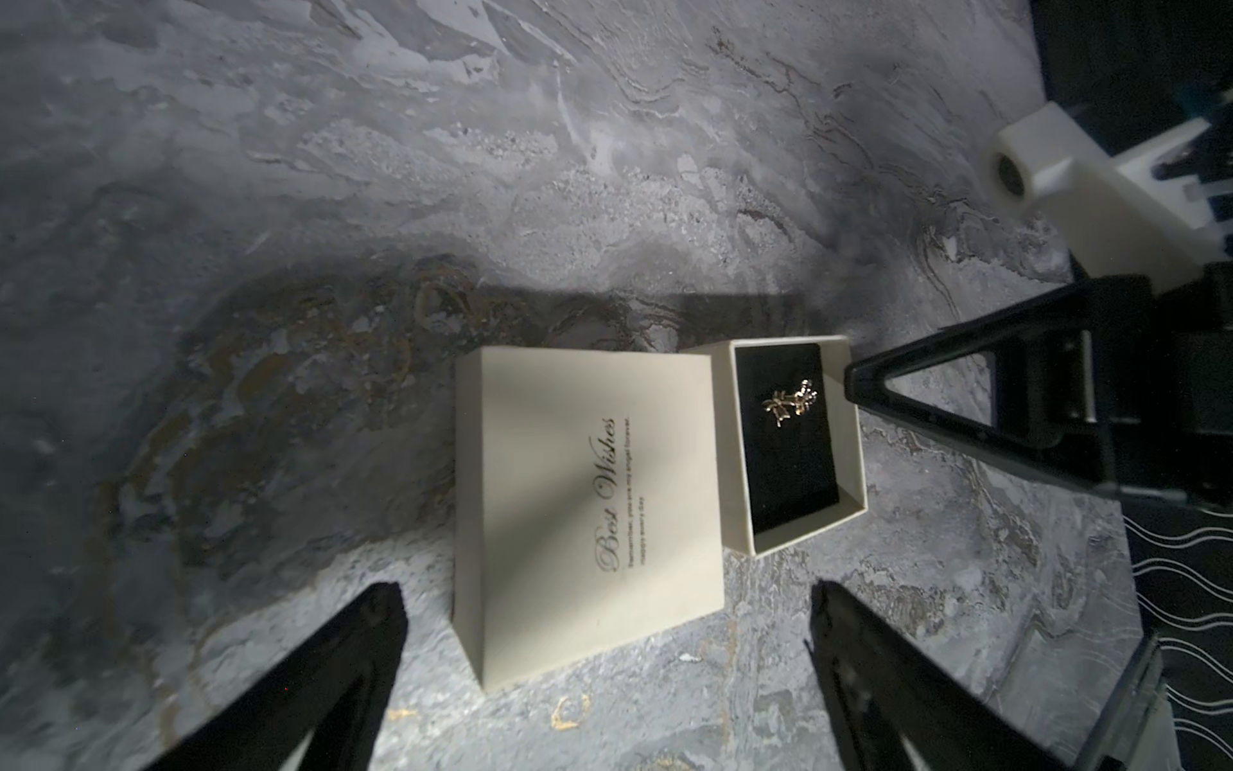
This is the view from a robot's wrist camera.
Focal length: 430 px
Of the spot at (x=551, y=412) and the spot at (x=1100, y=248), the spot at (x=1100, y=248) is higher.
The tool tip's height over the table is 5.8 cm.
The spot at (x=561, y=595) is 3.5 cm above the table.
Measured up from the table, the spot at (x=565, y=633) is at 3.5 cm.
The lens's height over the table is 14.6 cm.
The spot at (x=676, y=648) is 0.0 cm above the table.
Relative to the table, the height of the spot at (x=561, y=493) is 3.5 cm.
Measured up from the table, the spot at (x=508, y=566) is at 3.6 cm.
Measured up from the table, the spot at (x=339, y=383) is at 0.0 cm.
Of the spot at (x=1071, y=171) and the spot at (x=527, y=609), the spot at (x=1071, y=171) is higher.
